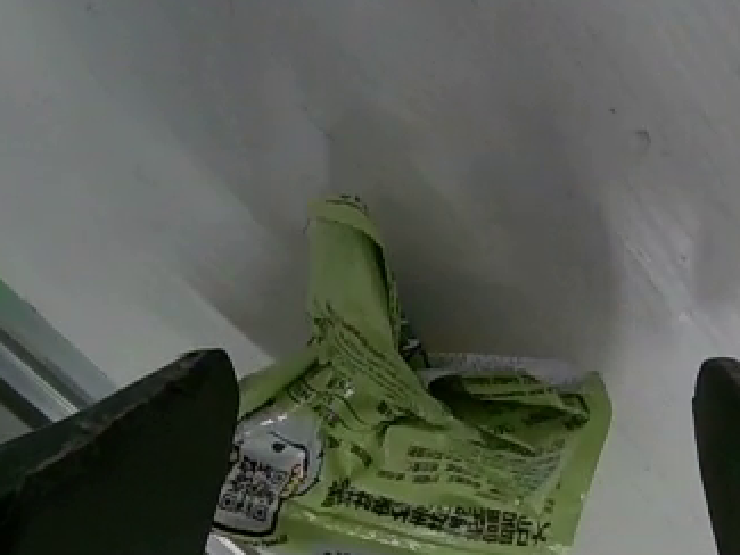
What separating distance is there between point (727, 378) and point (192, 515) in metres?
0.080

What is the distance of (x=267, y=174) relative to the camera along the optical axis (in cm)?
16.8

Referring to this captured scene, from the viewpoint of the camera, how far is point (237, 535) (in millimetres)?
153

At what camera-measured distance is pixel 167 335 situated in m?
0.200

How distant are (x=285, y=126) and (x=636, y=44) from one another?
0.206 ft

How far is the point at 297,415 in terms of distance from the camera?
6.11 inches

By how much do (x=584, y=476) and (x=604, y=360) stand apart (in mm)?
24

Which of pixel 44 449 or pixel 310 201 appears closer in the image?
pixel 44 449

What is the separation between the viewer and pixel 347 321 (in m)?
0.156

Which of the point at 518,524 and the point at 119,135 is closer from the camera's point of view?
the point at 518,524

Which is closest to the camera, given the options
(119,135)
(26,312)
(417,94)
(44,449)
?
(44,449)

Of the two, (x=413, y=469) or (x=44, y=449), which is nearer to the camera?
(x=44, y=449)

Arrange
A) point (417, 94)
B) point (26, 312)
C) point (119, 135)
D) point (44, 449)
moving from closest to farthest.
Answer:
1. point (44, 449)
2. point (417, 94)
3. point (119, 135)
4. point (26, 312)

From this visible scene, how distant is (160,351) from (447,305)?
69mm

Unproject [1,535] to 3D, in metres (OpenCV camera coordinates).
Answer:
(-0.034, 0.024, 0.087)

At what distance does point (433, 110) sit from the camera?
0.493 feet

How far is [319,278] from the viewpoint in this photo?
0.159 metres

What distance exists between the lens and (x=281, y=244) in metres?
0.176

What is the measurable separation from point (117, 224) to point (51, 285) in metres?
0.027

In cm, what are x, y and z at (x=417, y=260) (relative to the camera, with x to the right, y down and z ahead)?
(0.9, -0.3, 16.8)

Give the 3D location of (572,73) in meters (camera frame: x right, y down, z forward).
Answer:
(0.032, -0.032, 0.139)

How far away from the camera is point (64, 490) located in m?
0.098

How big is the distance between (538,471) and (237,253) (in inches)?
2.85
